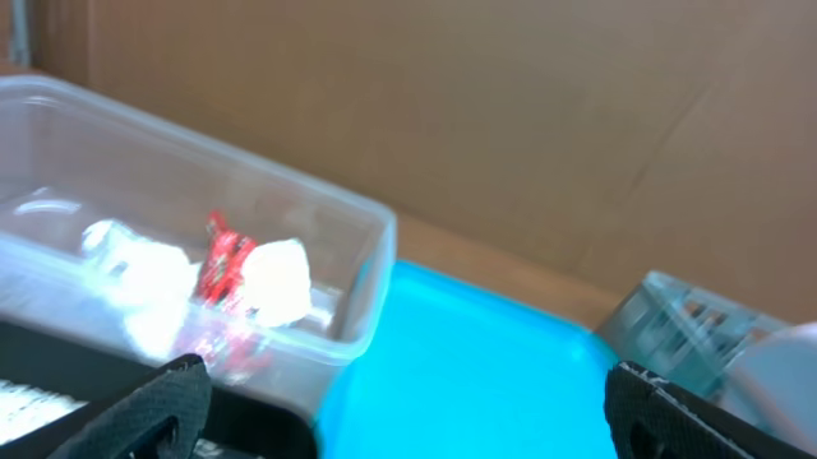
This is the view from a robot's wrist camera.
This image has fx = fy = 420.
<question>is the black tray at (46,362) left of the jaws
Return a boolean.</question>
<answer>True</answer>
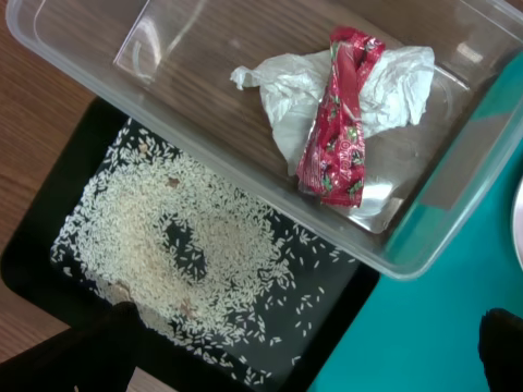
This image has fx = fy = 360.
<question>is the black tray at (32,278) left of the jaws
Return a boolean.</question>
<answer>True</answer>
